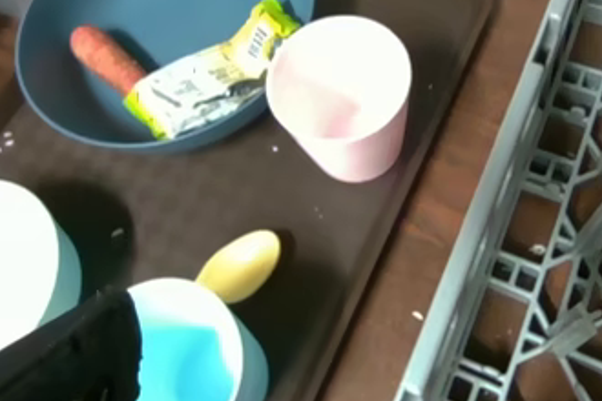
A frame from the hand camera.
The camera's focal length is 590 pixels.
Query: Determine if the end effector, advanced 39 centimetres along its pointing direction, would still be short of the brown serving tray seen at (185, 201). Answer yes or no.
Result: no
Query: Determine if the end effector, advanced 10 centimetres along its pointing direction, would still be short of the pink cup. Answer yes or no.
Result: yes
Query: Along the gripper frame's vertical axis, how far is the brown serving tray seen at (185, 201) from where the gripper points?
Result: down by 13.2 centimetres
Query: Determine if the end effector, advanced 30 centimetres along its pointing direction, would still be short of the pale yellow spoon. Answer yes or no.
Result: no
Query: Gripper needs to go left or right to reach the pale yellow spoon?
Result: left
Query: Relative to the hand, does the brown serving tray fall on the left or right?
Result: left
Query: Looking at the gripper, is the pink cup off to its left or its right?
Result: left
